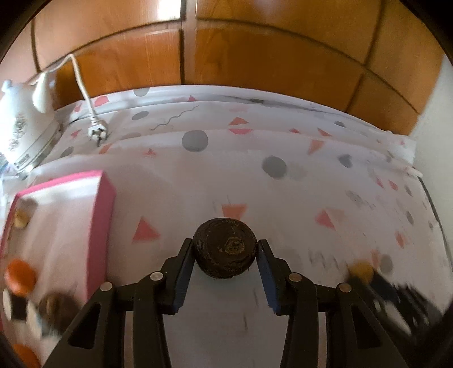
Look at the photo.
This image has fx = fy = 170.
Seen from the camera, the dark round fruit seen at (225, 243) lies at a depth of 10.1 cm.
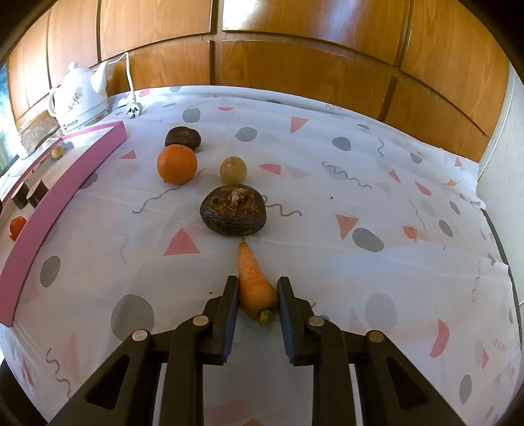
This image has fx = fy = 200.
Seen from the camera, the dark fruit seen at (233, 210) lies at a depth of 13.6 cm.
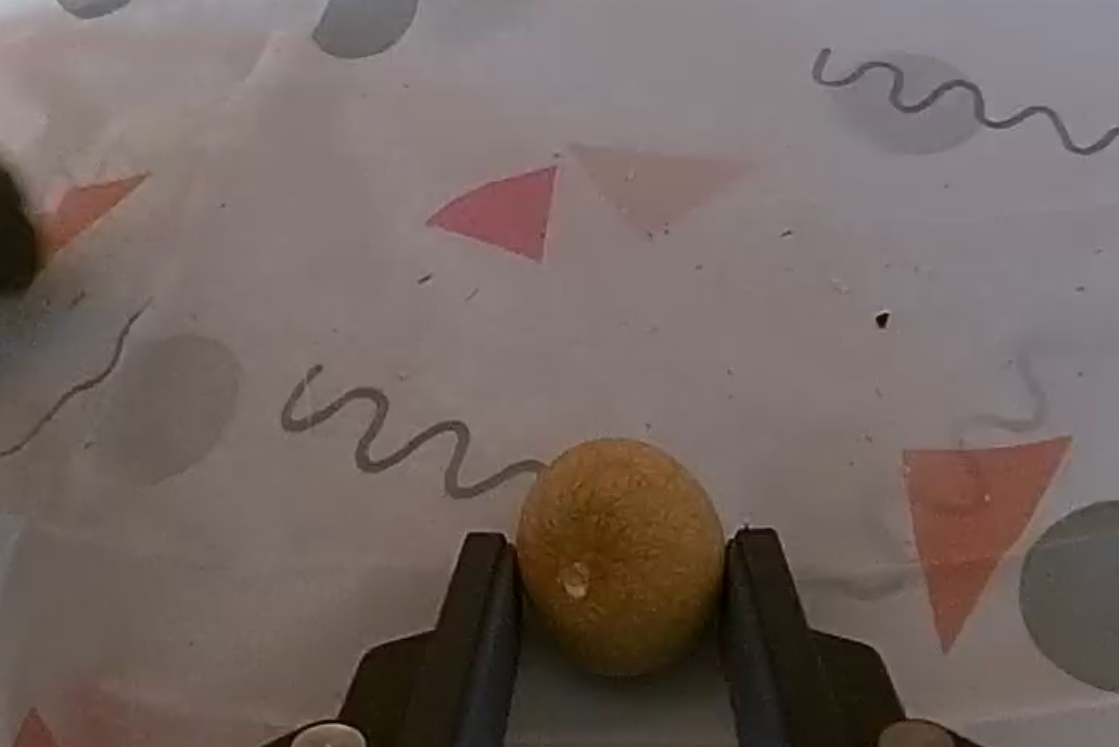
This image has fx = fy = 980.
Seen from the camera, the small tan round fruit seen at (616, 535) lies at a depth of 10.9 cm.
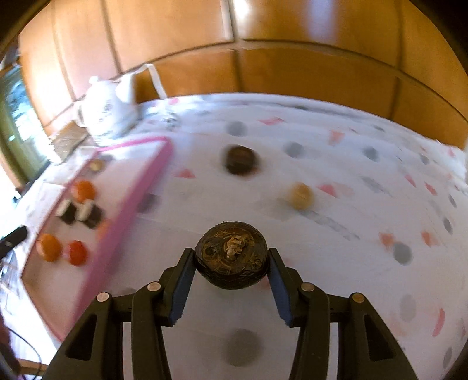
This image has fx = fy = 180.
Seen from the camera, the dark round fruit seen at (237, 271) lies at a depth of 9.4 cm.
